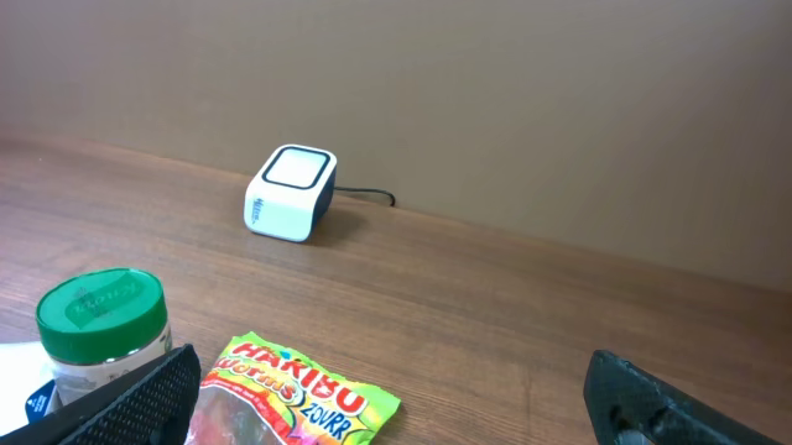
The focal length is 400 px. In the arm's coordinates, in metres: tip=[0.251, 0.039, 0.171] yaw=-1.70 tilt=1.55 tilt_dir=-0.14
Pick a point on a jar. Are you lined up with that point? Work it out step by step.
Jar: pixel (103, 313)
Where the gripper would land, going straight down: below the picture
Gap right in the picture ≈ -0.159 m
Gap up in the picture ≈ 0.119 m
Picture right, in the arm's axes = (cos(yaw), sin(yaw)) = (cos(-1.70), sin(-1.70)) = (-0.129, -0.992)
Picture up, in the arm's axes = (-sin(yaw), cos(yaw)) = (0.992, -0.129)
Move = gap right * picture right + gap up * picture up = -0.159 * (-0.129, -0.992) + 0.119 * (0.992, -0.129) = (0.139, 0.142) m
Goal = tip + move = (0.251, 0.039) + (0.139, 0.142) = (0.390, 0.181) m
Distance to move = sqrt(0.139^2 + 0.142^2) = 0.199 m
Lined up (within 0.02 m)? 0.199 >= 0.02, so no
